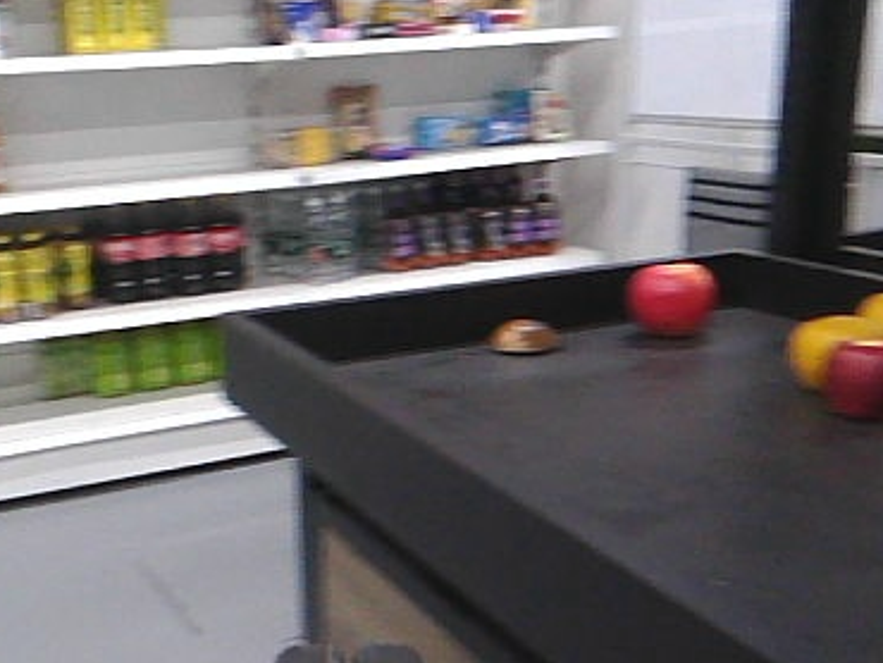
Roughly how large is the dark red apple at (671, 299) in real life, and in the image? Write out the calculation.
Actual size ~ 10.3 cm
Endpoints: (626, 299), (717, 299)
Size in the image = 717 - 626 = 91 px
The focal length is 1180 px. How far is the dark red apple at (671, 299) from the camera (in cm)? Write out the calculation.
Distance from the camera = focal length * actual size / size in the image = 1180 * 10.3 / 91 = 133.6 cm
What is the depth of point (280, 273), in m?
3.267
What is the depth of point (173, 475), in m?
3.006
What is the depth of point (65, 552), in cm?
258.0
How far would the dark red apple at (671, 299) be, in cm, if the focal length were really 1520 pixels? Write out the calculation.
Distance from the camera = focal length * actual size / size in the image = 1520 * 10.3 / 91 = 172.0 cm
